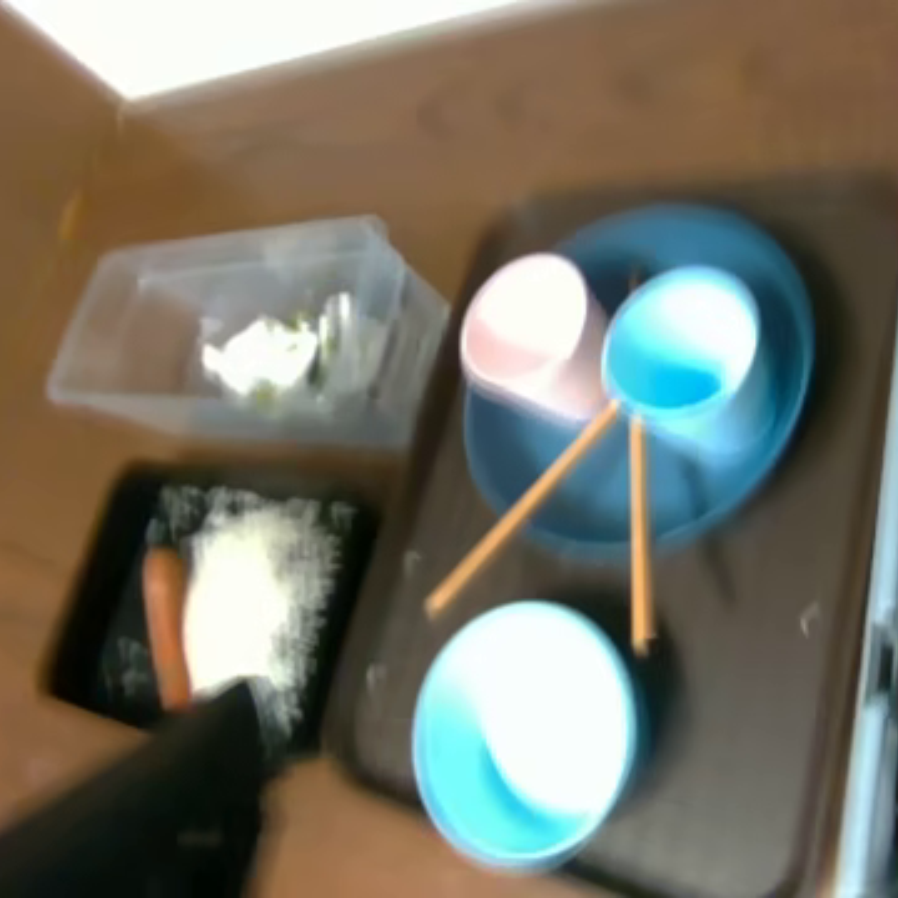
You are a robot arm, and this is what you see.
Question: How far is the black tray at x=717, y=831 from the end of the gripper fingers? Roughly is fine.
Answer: Roughly 0.33 meters

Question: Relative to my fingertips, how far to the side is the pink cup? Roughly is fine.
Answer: 0.02 meters to the left

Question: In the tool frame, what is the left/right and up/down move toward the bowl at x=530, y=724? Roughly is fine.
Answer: 0.02 meters to the left, 0.25 meters down

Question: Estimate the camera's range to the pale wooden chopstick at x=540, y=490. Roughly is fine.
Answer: Roughly 0.43 meters

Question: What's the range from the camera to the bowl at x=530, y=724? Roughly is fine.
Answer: Roughly 0.44 meters

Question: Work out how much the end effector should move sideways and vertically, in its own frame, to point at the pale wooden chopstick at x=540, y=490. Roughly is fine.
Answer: 0.02 meters to the left, 0.13 meters down

